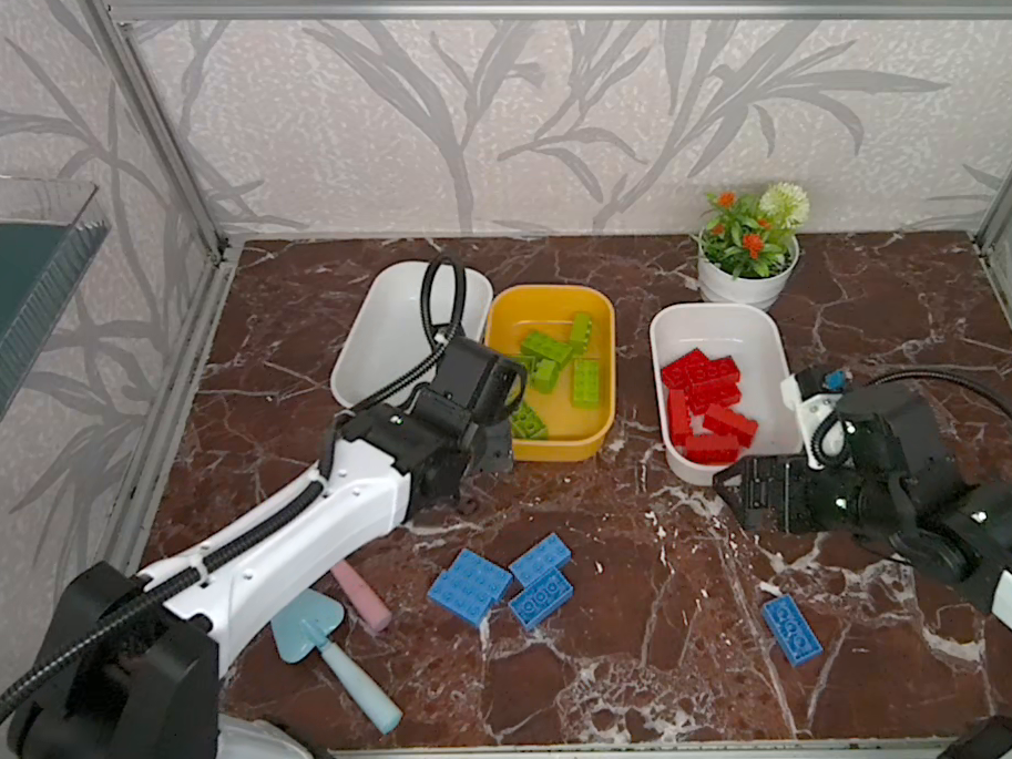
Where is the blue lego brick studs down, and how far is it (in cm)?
(542, 596), 87.0 cm
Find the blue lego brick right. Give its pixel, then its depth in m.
(795, 636), 0.843 m
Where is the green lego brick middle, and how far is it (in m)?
(588, 391), 1.033 m
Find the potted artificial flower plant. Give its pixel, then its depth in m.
(747, 248), 1.017 m
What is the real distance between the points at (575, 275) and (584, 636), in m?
0.51
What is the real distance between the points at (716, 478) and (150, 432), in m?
0.76
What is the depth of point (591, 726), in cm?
80.7
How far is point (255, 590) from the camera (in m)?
0.47
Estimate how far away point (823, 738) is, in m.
0.80
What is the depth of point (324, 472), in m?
0.54
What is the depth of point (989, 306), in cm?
115.8
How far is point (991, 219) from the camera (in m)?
1.23
